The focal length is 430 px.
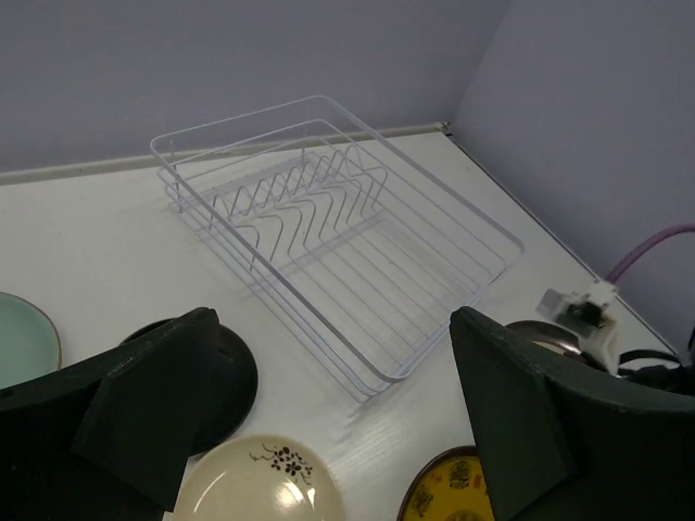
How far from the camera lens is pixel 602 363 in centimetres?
33.9

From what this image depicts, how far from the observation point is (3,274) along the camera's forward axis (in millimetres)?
460

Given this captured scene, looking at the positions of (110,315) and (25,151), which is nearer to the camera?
(110,315)

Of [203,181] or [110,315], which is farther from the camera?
[203,181]

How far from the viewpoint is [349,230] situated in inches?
25.84

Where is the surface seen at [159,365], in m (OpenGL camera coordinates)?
(-0.047, -0.024, -0.103)

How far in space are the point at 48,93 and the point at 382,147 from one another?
0.546 m

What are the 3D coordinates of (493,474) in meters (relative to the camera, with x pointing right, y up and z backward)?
(0.036, -0.053, -0.107)

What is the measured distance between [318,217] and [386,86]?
332 millimetres

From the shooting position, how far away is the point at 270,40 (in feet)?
2.036

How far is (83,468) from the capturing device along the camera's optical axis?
2.93 inches

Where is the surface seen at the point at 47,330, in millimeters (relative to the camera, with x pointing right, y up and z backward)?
(-303, -64, -419)

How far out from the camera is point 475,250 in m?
0.709

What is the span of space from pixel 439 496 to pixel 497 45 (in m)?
0.842

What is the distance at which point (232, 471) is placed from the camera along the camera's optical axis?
395 millimetres

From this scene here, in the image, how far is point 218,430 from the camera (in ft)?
1.338

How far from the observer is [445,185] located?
2.583 ft

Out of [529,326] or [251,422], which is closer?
[251,422]

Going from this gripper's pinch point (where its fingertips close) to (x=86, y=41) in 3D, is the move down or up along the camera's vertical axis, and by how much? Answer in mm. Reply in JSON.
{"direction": "up", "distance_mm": 284}

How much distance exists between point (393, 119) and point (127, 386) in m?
0.883

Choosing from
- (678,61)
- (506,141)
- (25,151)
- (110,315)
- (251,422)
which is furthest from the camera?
(506,141)

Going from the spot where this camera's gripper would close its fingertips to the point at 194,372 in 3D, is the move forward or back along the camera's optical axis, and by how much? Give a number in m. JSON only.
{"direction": "back", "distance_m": 0.023}

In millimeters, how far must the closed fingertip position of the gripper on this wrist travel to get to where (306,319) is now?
385

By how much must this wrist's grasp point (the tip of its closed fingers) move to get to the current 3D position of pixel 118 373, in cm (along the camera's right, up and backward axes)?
(-4.2, -0.6, 6.3)

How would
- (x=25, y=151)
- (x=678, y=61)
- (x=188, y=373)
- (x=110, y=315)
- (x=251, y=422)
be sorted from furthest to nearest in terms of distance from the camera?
1. (x=678, y=61)
2. (x=25, y=151)
3. (x=110, y=315)
4. (x=251, y=422)
5. (x=188, y=373)

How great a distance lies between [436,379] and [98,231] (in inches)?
18.13

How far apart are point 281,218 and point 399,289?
202 mm
